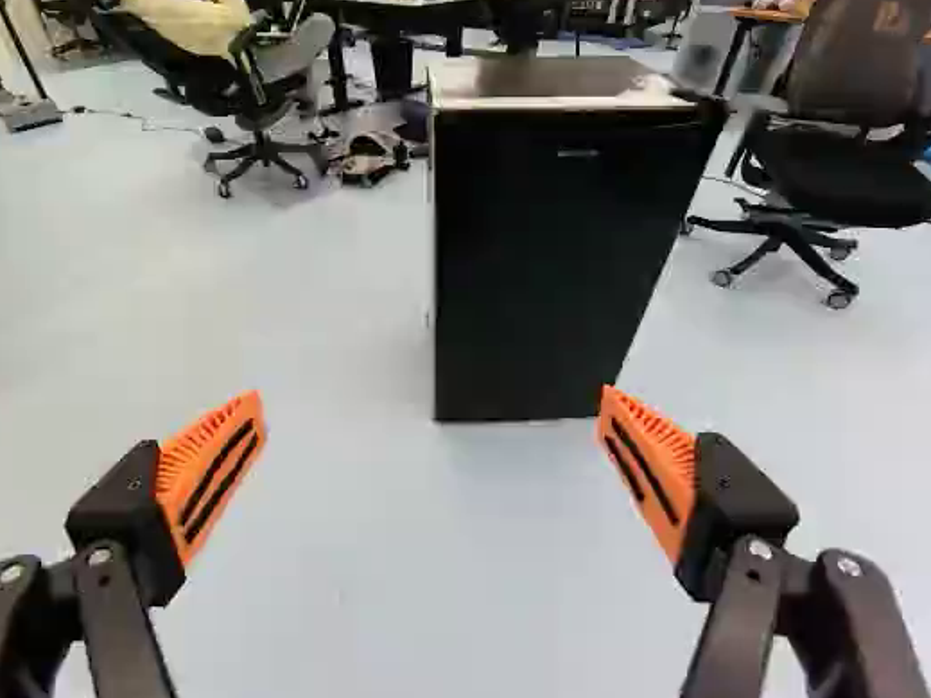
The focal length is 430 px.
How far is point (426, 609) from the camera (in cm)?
82.8
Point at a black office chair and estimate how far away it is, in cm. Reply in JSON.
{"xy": [856, 112], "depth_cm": 140.7}
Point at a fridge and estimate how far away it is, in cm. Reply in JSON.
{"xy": [558, 262], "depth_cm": 84.0}
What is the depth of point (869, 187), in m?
1.26
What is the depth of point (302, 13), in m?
1.81
